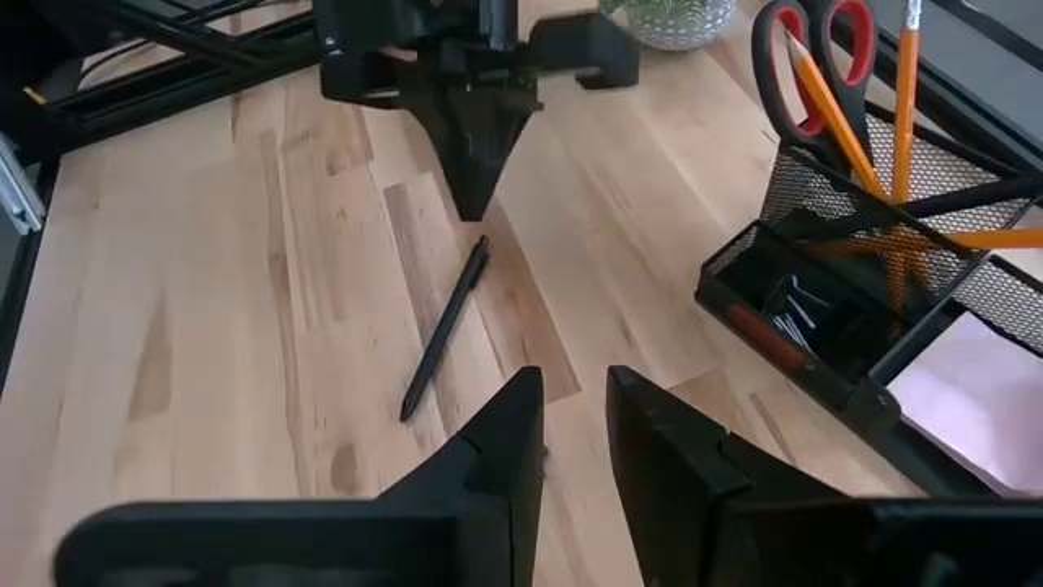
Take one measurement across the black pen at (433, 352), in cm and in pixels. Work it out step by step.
Real span ≈ 14.1 cm
Endpoints: (401, 419), (488, 238)
Span in the image = √((488 − 401)² + (419 − 238)²) = 201 px
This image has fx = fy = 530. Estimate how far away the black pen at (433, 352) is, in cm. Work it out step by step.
Distance from the camera = focal length × real span / span in the image = 530 × 14.1 / 201 = 37.2 cm
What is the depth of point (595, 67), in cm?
24.5
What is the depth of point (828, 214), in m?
0.278
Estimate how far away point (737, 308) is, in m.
0.308
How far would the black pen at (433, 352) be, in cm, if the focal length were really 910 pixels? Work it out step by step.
Distance from the camera = focal length × real span / span in the image = 910 × 14.1 / 201 = 63.8 cm
